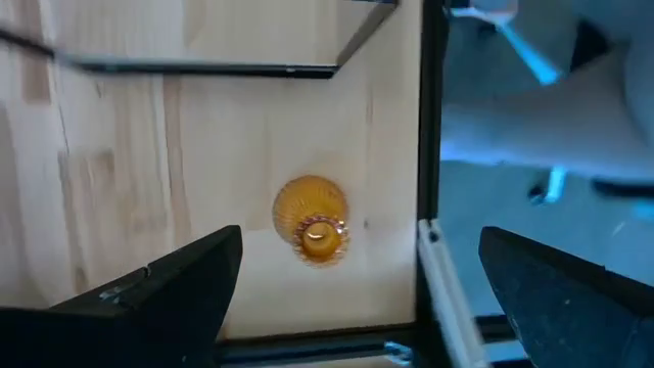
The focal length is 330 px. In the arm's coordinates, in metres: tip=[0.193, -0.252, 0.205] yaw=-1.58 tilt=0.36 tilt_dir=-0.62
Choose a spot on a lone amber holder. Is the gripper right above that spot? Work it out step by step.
Lone amber holder: at (311, 221)
Where the gripper would land: (297, 197)
Gap right in the image ≈ 0.008 m
Gap up in the image ≈ -0.018 m
Image right, in the arm's axes = (cos(yaw), sin(yaw)) = (cos(-1.58), sin(-1.58)) = (-0.009, -1.000)
Image up, in the arm's axes = (-sin(yaw), cos(yaw)) = (1.000, -0.009)
Move = gap right · image right + gap up · image up = 0.008 · (-0.009, -1.000) + (-0.018) · (1.000, -0.009) = (-0.018, -0.008) m
Target = tip + move = (0.193, -0.252) + (-0.018, -0.008) = (0.175, -0.260) m
Length of the move = √((-0.018)² + (-0.008)²) = 0.01970 m
Lined up (within 0.02 m)? 0.01970 < 0.02, so yes
